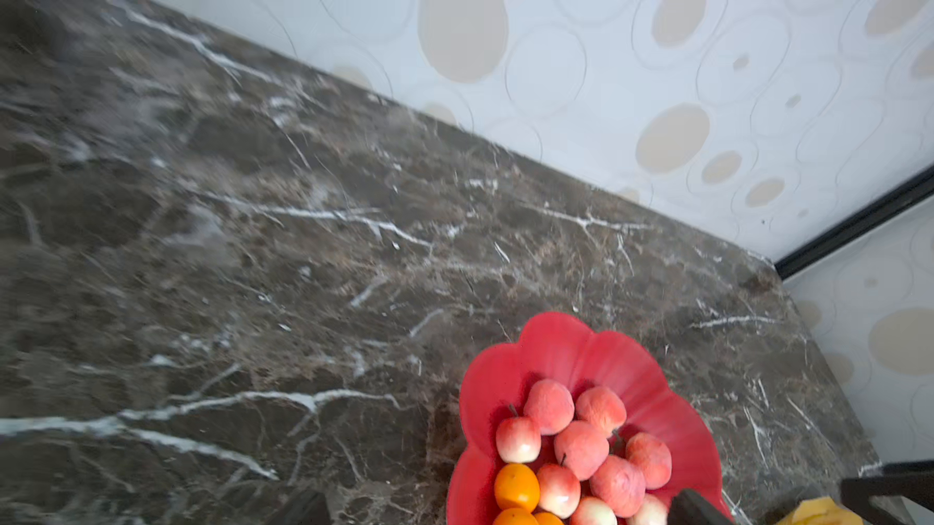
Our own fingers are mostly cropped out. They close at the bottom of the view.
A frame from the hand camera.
the peach at pixel (579, 444) L/R of the gripper: right
end effector tip to the red scalloped bowl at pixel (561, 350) distance (cm): 24
the peach at pixel (579, 444) distance from lens (cm): 28
